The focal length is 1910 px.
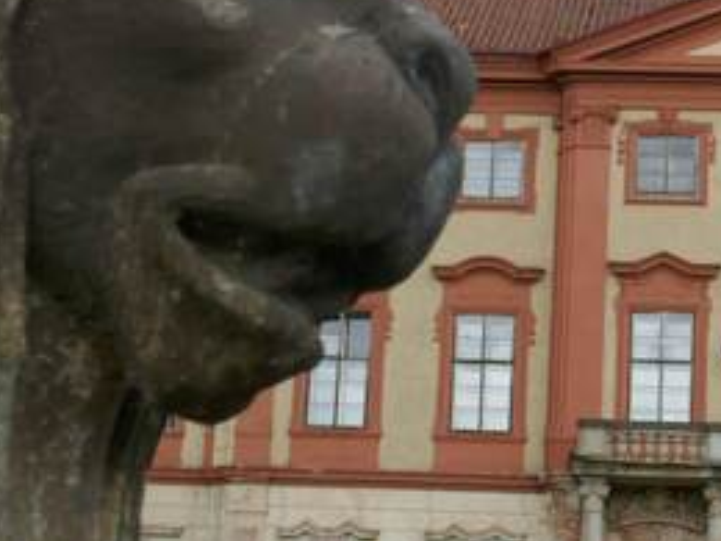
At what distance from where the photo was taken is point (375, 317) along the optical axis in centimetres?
2747

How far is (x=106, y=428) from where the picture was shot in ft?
7.84

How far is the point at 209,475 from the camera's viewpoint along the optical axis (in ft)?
89.8

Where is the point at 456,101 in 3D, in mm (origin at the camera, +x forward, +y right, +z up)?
(2455, 122, 217)

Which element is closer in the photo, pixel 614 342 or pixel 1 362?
pixel 1 362

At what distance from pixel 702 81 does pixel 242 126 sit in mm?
25600

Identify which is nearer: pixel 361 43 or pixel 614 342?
pixel 361 43

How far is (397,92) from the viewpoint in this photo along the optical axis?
2293 mm

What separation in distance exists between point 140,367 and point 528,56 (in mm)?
26011

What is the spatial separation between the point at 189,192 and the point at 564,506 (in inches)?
952

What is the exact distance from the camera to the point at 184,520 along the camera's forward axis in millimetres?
27398

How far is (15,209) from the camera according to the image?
2.22m

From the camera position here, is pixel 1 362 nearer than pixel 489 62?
Yes

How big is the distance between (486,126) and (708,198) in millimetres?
3494

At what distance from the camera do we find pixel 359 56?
7.47 ft

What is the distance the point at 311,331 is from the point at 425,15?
1.38 feet

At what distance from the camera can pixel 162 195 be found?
2.24 metres

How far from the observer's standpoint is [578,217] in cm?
2710

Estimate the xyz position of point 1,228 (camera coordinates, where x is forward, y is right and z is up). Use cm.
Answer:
(220, -40, 5)

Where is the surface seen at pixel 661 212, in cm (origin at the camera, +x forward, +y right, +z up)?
(2704, 428, 83)

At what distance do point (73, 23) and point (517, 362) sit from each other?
25.0m
